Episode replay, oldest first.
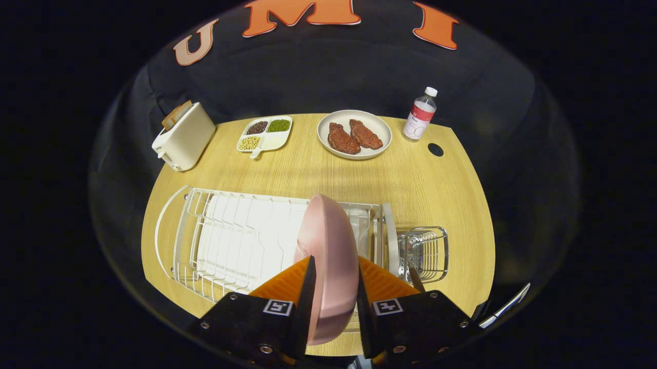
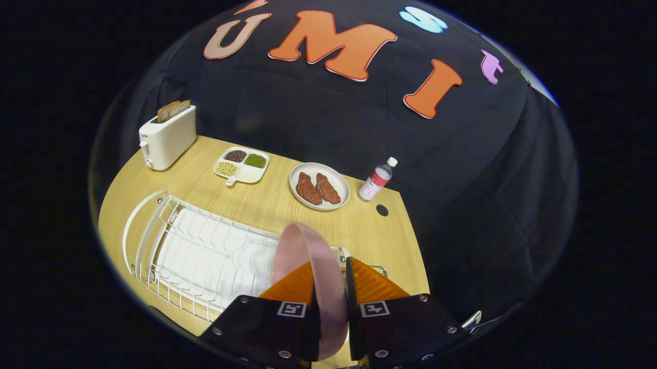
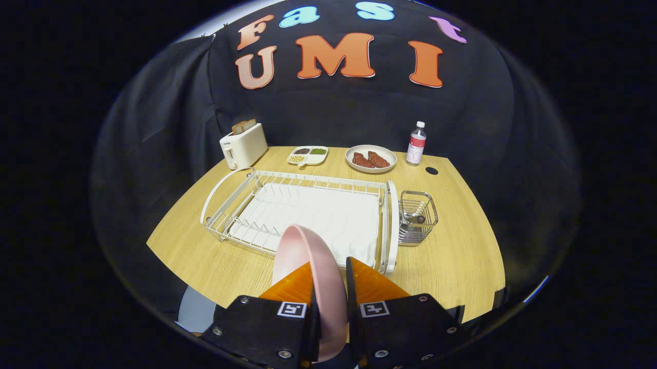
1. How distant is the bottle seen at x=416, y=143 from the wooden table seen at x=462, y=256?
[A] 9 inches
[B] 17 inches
[B] 17 inches
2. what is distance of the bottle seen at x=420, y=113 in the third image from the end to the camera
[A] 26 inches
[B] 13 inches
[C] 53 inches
[B] 13 inches
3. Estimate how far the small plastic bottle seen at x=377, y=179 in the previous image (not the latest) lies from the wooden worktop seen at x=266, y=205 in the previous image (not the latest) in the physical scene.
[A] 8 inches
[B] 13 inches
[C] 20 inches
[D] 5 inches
[B] 13 inches
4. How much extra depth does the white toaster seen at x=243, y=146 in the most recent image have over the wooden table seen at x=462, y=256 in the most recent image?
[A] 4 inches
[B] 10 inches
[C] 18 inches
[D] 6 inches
[B] 10 inches
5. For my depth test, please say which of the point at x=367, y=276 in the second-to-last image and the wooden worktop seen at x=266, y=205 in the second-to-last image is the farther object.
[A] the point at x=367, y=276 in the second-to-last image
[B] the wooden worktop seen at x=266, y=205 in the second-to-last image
[B] the wooden worktop seen at x=266, y=205 in the second-to-last image
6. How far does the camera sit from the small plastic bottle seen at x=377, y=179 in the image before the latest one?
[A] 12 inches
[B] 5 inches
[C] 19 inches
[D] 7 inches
[C] 19 inches
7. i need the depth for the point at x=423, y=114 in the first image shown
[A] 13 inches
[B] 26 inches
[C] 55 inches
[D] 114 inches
[A] 13 inches
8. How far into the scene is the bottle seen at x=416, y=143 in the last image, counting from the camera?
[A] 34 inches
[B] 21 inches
[B] 21 inches
